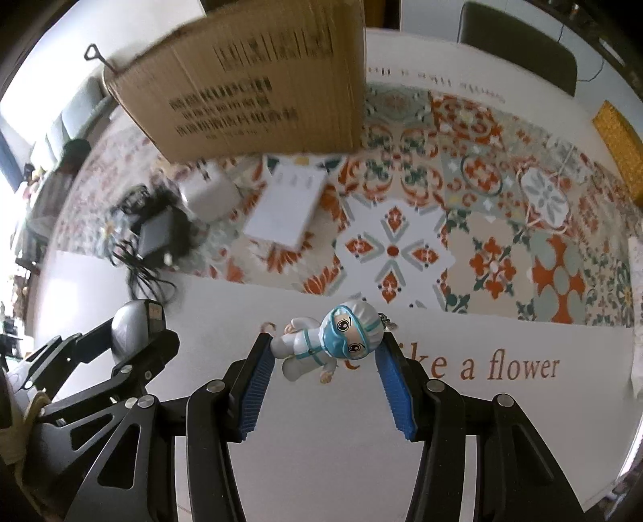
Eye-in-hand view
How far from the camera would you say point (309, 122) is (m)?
0.180m

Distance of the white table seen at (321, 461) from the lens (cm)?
15.2cm

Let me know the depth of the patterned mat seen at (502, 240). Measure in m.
0.181m

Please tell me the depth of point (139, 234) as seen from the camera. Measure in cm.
22.3cm

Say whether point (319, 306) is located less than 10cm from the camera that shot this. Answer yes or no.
no

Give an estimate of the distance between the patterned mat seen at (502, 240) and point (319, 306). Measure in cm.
17.3cm

